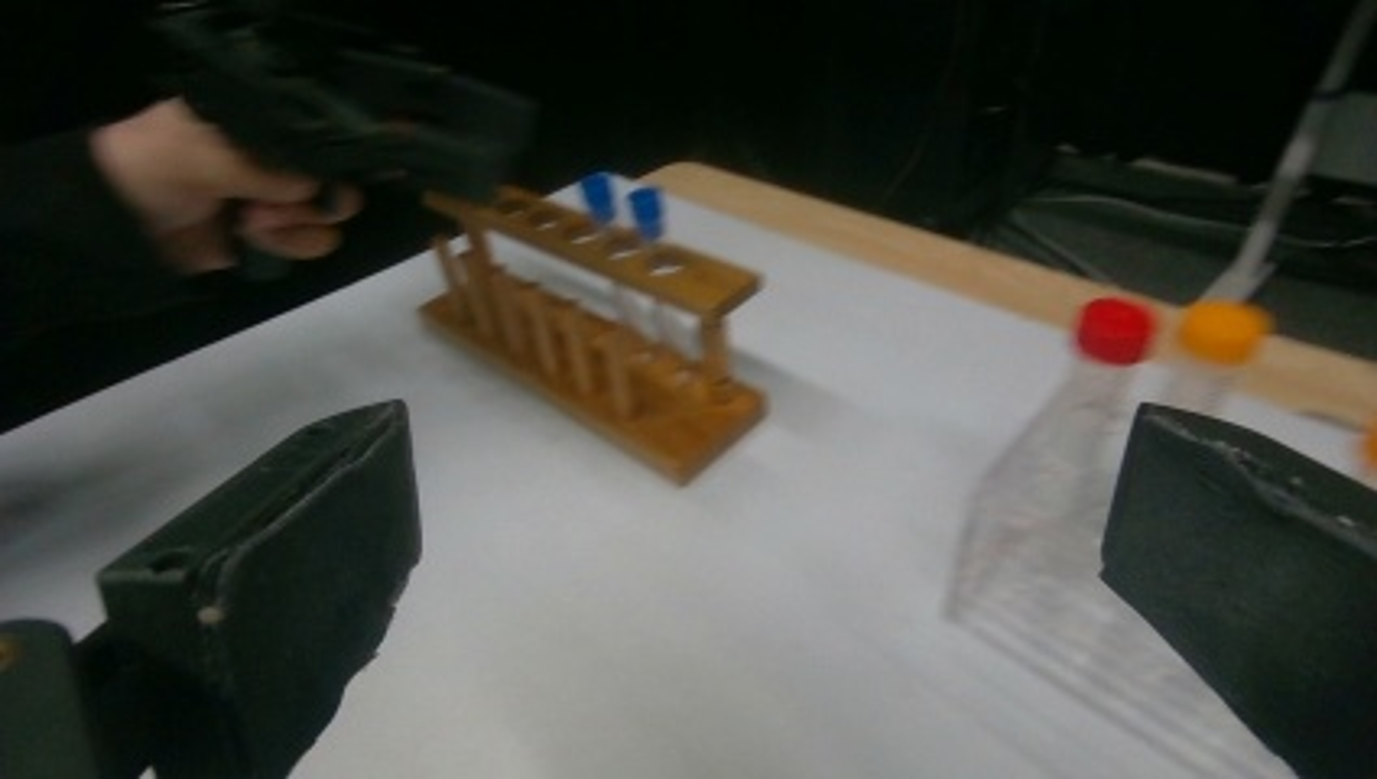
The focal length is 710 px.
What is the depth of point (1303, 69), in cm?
162.1
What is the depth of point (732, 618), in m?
0.281
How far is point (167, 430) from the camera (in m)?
0.413
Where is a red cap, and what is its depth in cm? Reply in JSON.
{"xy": [1115, 326], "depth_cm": 19.9}
